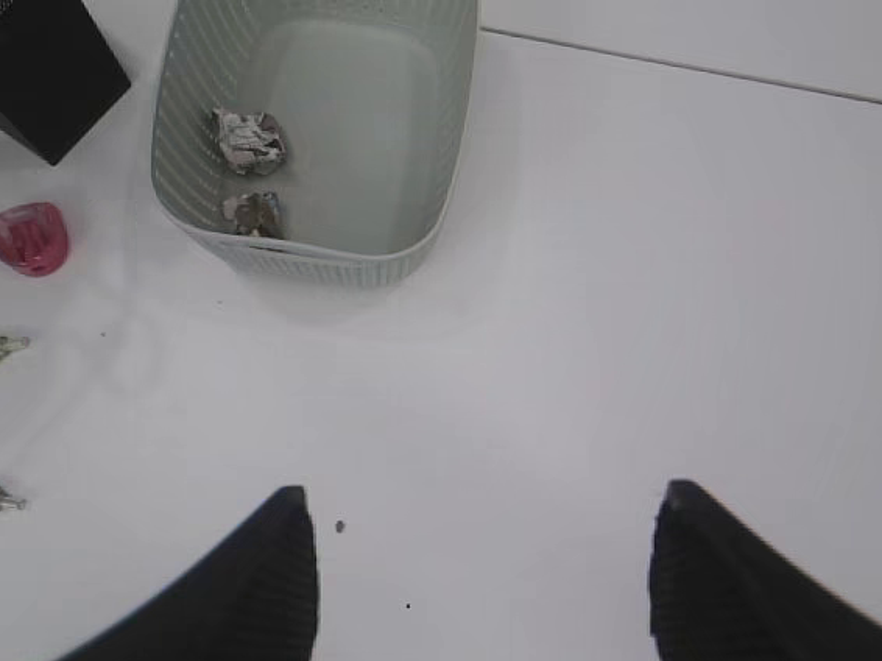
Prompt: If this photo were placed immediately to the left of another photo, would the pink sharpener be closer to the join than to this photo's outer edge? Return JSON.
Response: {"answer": "no"}

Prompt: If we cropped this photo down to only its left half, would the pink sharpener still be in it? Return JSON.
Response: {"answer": "yes"}

